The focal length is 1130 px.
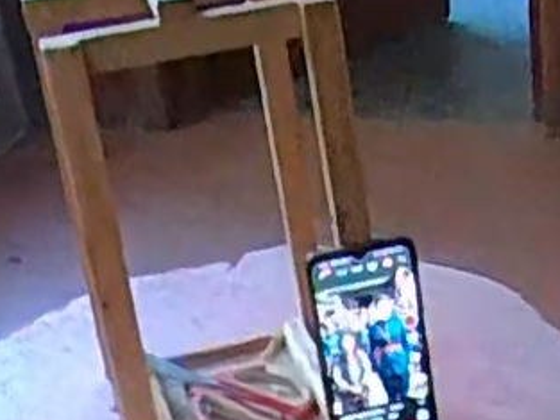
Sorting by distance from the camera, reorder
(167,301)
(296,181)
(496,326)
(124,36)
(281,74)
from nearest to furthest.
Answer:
(124,36) → (281,74) → (296,181) → (496,326) → (167,301)

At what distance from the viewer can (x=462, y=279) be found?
1.00 metres

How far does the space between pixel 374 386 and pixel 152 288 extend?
14.48 inches

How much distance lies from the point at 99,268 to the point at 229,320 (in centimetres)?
29.3

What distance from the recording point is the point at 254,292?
1014 millimetres

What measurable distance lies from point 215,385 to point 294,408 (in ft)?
0.23

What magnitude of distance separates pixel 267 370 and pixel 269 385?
25 mm

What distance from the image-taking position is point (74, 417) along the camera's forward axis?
868 mm

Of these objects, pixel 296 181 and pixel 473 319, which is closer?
pixel 296 181

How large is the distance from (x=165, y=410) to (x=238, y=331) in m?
0.16

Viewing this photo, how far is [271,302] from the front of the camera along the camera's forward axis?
100.4 cm

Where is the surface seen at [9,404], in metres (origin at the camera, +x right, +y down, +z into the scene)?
(-0.212, 0.154, 0.901)

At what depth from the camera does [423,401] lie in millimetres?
775

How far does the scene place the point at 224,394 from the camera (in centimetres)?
88.1

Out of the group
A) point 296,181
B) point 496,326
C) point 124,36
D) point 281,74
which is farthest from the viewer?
point 496,326

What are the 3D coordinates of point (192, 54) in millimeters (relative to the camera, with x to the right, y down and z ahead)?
(-54, -96, 704)

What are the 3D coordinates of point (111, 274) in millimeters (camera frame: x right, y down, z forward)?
(-108, 42, 735)

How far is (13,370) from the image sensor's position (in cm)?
95.2

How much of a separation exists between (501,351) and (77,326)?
368mm

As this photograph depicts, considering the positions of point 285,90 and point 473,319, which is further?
point 473,319

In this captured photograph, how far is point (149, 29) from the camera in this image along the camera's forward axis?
2.236 feet

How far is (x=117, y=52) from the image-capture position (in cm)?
68.4

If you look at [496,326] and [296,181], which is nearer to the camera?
[296,181]
